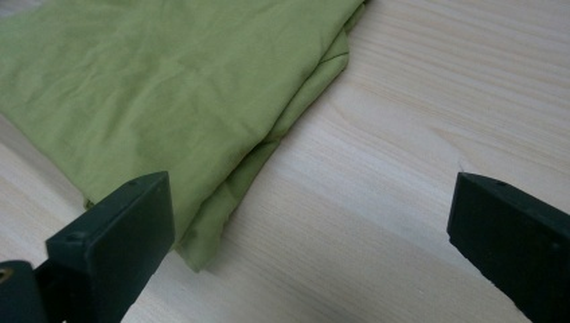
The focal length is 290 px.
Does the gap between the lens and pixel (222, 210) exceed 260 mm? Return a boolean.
false
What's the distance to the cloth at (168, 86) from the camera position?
169 mm
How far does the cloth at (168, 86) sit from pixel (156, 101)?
14 mm
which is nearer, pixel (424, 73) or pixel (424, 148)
pixel (424, 148)
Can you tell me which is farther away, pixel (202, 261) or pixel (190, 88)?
pixel (190, 88)
